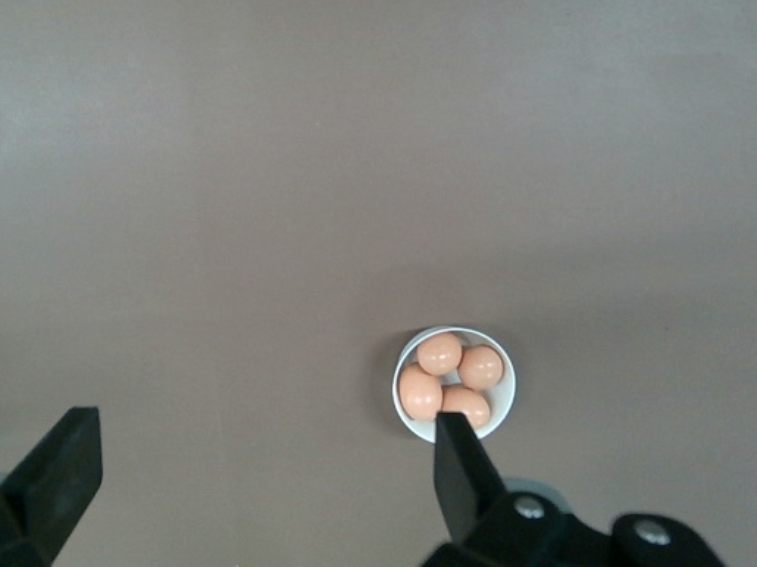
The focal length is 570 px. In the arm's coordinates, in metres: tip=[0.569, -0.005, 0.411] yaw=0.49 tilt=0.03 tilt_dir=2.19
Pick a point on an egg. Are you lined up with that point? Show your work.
Egg: at (440, 353)
Spot straight below the gripper: (298, 240)
Gap right in the image ≈ 0.136 m
Gap up in the image ≈ -0.104 m
Image right, in the arm's axes = (cos(yaw), sin(yaw)) = (cos(0.49), sin(0.49)) = (0.882, 0.471)
Image up, in the arm's axes = (-sin(yaw), cos(yaw)) = (-0.471, 0.882)
Move = gap right × image right + gap up × image up = 0.136 × (0.882, 0.471) + (-0.104) × (-0.471, 0.882) = (0.169, -0.028) m
Target = tip + move = (0.569, -0.005) + (0.169, -0.028) = (0.738, -0.033) m
Distance to move = √(0.169² + (-0.028)²) = 0.171 m
Lined up (within 0.02 m)? 0.171 ≥ 0.02, so no
